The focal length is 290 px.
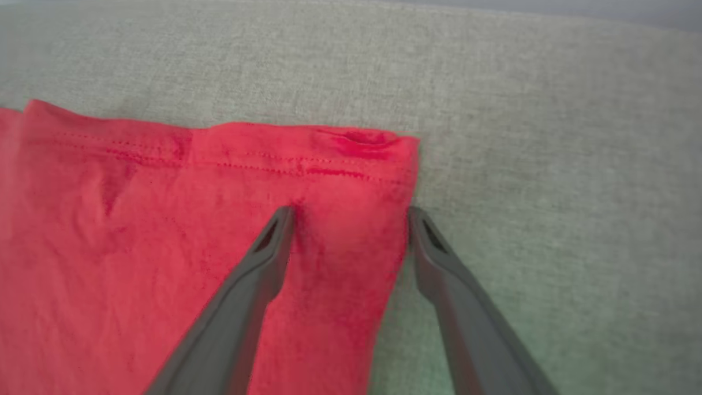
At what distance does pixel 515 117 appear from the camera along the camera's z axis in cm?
12.4

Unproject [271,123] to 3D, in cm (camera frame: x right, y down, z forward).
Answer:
(-4.0, -3.7, 13.8)

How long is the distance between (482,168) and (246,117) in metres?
0.114

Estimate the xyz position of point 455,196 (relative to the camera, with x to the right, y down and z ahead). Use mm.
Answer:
(44, -1, 119)

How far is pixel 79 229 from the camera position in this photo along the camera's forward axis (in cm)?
13.3

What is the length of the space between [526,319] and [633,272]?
0.044 m

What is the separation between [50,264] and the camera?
131mm

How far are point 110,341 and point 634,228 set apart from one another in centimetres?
22.7

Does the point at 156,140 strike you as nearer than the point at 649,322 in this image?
No

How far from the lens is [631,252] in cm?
10.4

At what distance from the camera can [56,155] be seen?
0.144 m

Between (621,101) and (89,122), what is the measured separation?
0.264 meters

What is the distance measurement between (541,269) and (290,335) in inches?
3.90

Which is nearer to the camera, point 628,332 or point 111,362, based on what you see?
point 628,332

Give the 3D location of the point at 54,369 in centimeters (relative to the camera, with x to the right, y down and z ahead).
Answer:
(-14.1, 8.2, 12.1)

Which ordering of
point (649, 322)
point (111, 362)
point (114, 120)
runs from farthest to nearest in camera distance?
point (114, 120) > point (111, 362) > point (649, 322)

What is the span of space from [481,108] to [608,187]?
2.36 inches

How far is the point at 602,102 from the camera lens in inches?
4.74

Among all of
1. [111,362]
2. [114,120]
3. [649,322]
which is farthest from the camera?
[114,120]

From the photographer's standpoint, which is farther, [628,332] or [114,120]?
[114,120]

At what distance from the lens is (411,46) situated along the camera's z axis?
0.457 ft

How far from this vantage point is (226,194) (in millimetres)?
127

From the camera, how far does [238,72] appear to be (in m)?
0.150
